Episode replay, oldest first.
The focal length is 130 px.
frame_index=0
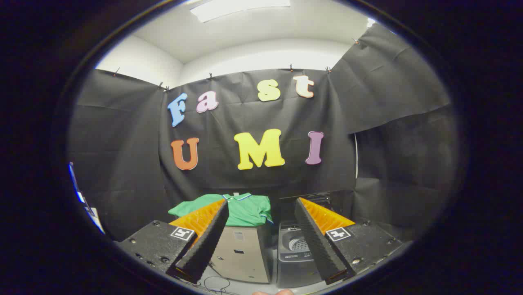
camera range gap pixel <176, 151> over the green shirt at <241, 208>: 21.7 inches
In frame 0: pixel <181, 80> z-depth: 47.4 inches
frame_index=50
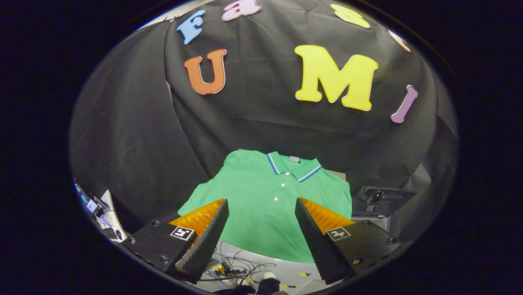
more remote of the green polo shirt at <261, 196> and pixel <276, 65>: pixel <276, 65>
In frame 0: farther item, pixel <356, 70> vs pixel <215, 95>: pixel <215, 95>
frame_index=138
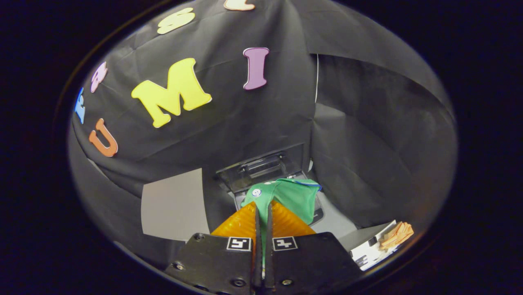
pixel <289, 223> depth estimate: 3.5 inches
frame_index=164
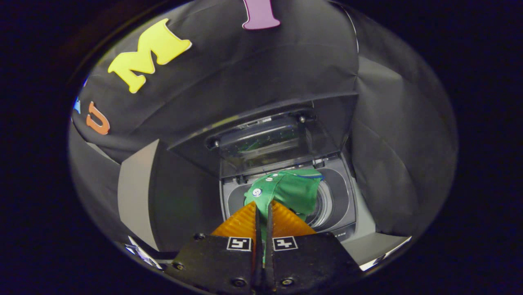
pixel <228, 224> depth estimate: 3.5 inches
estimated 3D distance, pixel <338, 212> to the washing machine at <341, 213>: 0.5 inches
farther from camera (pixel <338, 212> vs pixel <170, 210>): pixel <338, 212>
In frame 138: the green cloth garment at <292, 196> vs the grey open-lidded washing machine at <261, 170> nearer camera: the green cloth garment
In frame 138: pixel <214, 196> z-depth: 19.1 inches
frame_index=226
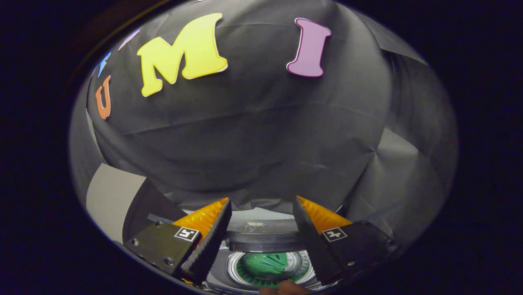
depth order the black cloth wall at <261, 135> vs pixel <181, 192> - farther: pixel <181, 192>
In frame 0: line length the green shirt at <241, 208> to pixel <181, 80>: 70.1 inches
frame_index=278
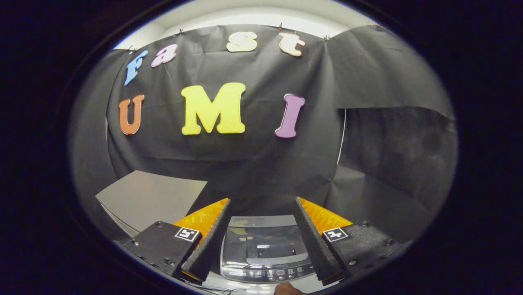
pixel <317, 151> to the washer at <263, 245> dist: 25.4 inches
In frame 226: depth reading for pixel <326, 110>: 16.7 inches
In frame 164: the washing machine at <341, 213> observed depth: 10.5 inches
